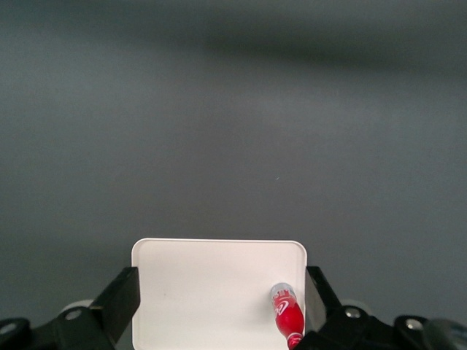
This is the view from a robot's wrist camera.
fingertip-to-bottle located at (289, 316) lateral offset - 99 mm to the right
Cam-frame TCP up/down to face the bottle located at (289, 316) - Down
sensor-to-bottle located at (289, 316) distance - 482 mm
